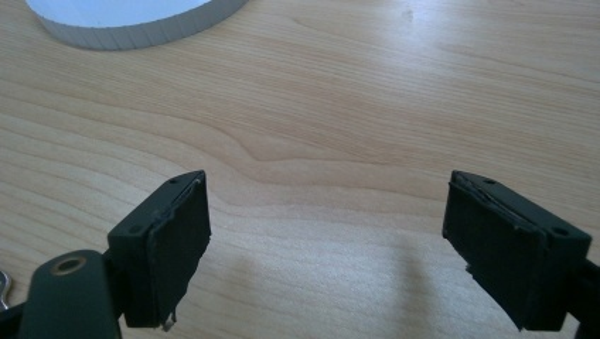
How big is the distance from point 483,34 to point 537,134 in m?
0.077

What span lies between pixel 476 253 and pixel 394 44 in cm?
14.4

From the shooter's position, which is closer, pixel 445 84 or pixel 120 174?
pixel 120 174

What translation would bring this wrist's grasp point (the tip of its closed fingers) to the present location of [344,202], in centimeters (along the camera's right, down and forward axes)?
(1.0, 0.8, 1.9)

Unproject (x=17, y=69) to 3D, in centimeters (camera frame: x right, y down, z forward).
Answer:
(-17.3, -6.1, 18.8)

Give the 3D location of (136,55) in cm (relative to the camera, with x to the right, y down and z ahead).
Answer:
(-10.1, -7.1, 19.0)

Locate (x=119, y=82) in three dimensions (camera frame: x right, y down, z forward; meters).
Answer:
(-0.105, -0.050, 0.178)

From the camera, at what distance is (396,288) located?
0.113 metres

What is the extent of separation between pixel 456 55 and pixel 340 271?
14.2 centimetres

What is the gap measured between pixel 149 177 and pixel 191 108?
0.044 m

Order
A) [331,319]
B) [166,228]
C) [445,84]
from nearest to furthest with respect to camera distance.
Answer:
[166,228]
[331,319]
[445,84]

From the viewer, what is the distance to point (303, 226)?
12.7cm

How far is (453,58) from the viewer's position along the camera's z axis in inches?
6.90

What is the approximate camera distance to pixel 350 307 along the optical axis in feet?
0.361

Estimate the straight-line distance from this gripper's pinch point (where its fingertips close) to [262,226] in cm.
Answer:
3.3

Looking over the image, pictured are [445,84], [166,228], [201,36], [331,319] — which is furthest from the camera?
[201,36]

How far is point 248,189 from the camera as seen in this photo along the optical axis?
0.136m

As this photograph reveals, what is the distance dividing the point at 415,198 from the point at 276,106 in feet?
0.270

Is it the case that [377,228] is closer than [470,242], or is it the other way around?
[470,242]

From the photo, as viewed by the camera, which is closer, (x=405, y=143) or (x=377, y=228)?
(x=377, y=228)

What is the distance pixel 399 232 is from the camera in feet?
0.406

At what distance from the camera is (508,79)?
0.540 ft

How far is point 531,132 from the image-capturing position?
14.6cm

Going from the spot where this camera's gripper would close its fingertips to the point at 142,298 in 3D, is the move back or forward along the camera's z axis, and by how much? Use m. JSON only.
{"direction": "back", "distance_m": 0.047}

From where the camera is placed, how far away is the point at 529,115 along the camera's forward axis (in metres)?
0.152

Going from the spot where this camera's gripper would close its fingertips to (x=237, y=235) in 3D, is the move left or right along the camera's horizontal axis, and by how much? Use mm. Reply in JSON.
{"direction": "left", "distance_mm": 34}

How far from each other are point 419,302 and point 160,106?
154 millimetres
